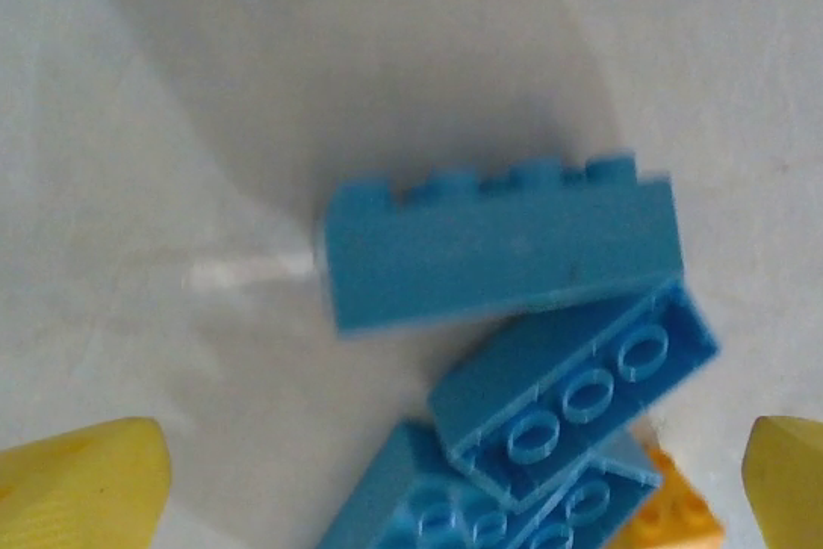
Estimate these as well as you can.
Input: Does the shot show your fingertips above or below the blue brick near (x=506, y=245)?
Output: below
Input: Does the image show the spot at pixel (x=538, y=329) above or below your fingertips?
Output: above
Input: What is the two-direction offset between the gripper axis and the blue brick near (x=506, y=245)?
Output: right: 0.8 cm and up: 2.6 cm
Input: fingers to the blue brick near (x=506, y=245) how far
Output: roughly 3.3 cm
